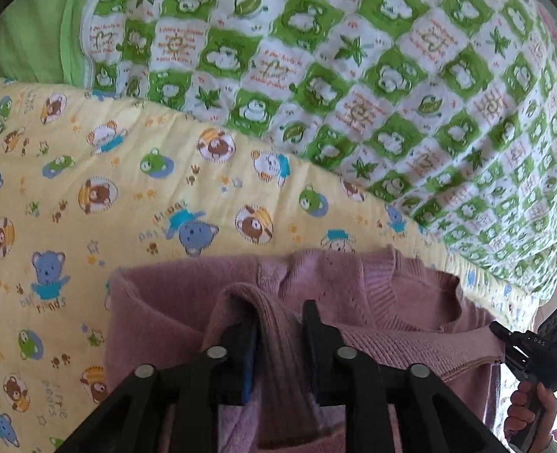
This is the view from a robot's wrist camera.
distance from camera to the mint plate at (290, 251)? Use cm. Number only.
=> Mint plate not visible.
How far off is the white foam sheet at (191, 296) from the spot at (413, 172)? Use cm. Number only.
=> Not found.
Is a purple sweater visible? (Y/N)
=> Y.
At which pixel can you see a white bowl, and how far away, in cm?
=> White bowl not found.
